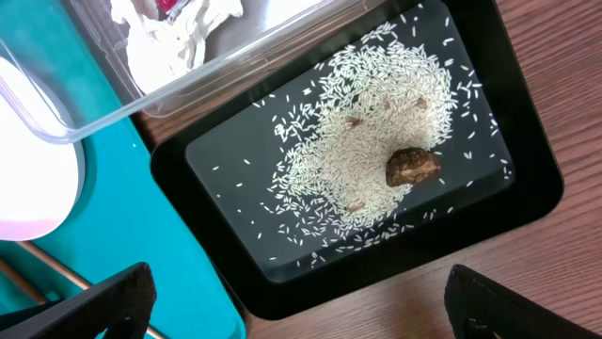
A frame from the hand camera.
Input: What distance separates the thin wooden chopstick @ (x=30, y=248) from the camera, in centimetres? Say it as you would aloud.
Output: Thirty-three centimetres
Input: What horizontal-and-vertical displacement aligns the gripper with the black tray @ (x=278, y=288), in centimetres? Say it as you would aloud.
Output: Left by two centimetres; down by seventeen centimetres
Input: Must the jaws be moved left so they line up with the thin wooden chopstick @ (x=30, y=248)?
Output: Yes
